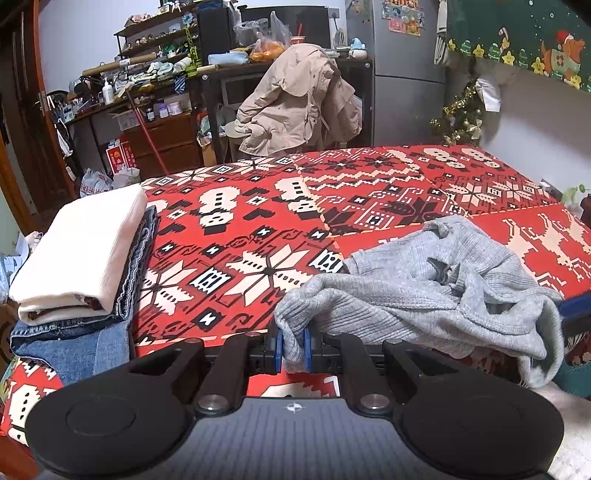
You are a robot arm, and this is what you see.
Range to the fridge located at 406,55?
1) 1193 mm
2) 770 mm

1

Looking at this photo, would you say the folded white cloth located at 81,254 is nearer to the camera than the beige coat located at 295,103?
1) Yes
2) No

1

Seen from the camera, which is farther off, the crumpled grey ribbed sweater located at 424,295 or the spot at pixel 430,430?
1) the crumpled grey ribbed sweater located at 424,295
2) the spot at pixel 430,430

1

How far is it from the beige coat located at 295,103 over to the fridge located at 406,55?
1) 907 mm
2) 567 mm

1

